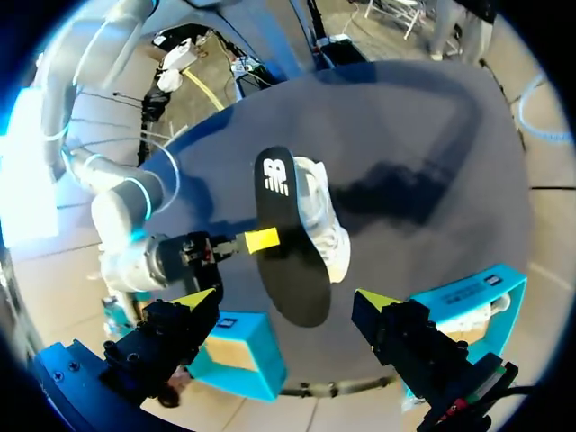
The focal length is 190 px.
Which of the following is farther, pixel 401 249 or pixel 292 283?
pixel 401 249

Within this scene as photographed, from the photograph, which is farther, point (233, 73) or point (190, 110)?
point (190, 110)

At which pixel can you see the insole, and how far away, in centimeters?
[283,235], 23.8 centimeters

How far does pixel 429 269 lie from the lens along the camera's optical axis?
0.373m

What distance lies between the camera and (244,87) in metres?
0.941

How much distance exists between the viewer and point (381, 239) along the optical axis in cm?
41.0

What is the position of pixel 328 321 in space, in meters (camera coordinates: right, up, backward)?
(0.118, -0.282, -0.468)

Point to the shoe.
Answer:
(326,225)

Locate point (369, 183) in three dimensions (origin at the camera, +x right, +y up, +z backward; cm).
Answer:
(19.2, 8.7, -40.6)

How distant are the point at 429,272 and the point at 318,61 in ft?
3.653

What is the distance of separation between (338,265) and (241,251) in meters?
0.235

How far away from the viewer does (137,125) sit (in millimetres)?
1553

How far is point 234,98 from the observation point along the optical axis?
132.6 cm

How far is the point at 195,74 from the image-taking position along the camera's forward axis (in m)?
1.450

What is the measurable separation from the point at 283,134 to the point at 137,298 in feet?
6.014

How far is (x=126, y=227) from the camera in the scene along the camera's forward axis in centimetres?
24.0

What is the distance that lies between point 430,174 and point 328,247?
1.026 feet

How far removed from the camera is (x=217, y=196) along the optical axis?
0.537m
